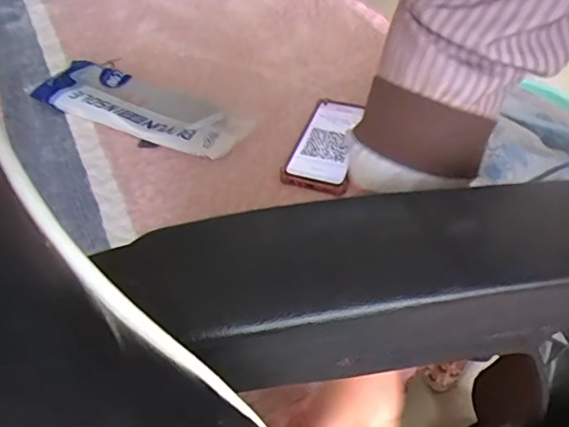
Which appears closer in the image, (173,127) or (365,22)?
(173,127)

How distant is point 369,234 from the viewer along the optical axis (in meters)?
0.218

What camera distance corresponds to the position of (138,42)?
845 mm

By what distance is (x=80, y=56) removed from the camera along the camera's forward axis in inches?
30.31

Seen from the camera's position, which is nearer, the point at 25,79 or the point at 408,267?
the point at 408,267

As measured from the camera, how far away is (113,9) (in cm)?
90.3

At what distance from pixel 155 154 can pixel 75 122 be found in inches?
5.59

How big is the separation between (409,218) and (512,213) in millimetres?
51

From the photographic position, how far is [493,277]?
20.8 centimetres

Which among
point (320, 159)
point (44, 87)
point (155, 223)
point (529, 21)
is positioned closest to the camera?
point (529, 21)

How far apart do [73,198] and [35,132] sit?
0.509 feet

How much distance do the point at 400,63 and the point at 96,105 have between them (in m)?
0.462

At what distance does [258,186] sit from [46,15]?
0.578 metres

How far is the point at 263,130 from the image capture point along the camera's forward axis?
63.6 cm

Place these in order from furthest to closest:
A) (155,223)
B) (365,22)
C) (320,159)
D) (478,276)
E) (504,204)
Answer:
1. (365,22)
2. (320,159)
3. (155,223)
4. (504,204)
5. (478,276)

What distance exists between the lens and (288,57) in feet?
2.580

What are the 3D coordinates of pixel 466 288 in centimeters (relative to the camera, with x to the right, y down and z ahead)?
(7.4, 3.1, 20.4)

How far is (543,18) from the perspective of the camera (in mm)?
262

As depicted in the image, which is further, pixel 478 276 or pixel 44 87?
pixel 44 87

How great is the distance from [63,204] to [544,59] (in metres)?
0.500

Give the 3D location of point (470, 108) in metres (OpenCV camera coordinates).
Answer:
(0.114, -0.064, 0.306)

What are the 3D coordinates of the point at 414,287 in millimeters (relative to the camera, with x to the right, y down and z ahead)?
(54, 30, 206)

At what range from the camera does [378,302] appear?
0.657 feet
